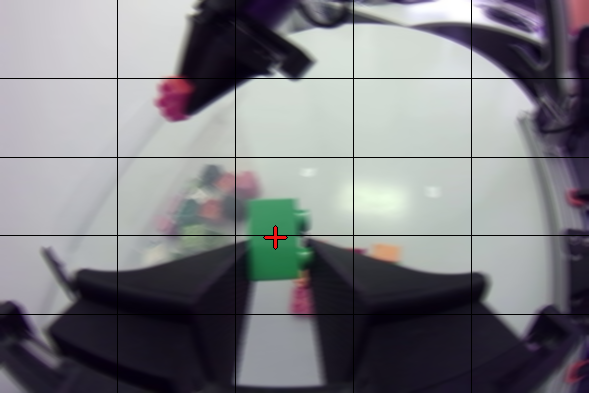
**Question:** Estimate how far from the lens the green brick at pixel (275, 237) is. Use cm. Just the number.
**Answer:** 8.8

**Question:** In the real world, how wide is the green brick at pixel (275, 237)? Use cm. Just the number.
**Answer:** 1.9

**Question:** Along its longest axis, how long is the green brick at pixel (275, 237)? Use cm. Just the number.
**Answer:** 3.0

